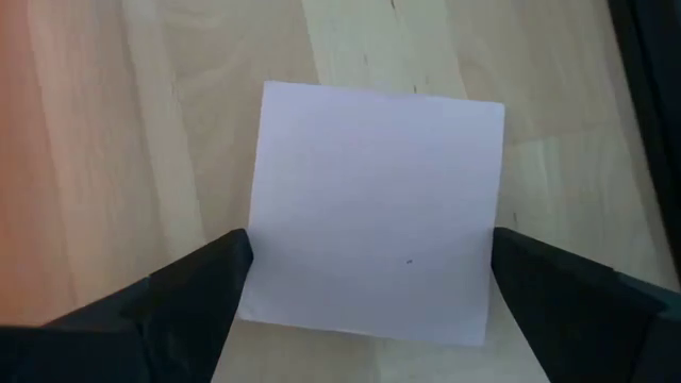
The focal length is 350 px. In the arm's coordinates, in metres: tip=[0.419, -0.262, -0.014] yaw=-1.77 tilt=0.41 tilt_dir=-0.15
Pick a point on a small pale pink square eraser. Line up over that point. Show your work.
Small pale pink square eraser: at (379, 213)
Going straight down, the gripper lands at: (372, 250)
Error right in the image ≈ 0.002 m
Error up in the image ≈ 0.012 m
Image right, in the arm's axes = (cos(yaw), sin(yaw)) = (cos(-1.77), sin(-1.77)) = (-0.198, -0.980)
Image up, in the arm's axes = (-sin(yaw), cos(yaw)) = (0.980, -0.198)
Move = error right × image right + error up × image up = 0.002 × (-0.198, -0.980) + 0.012 × (0.980, -0.198) = (0.011, -0.004) m
Goal = tip + move = (0.419, -0.262) + (0.011, -0.004) = (0.430, -0.266) m
Length of the move = √(0.011² + (-0.004)²) = 0.012 m
Lined up to begin with (within 0.02 m)? 0.012 < 0.02, so yes
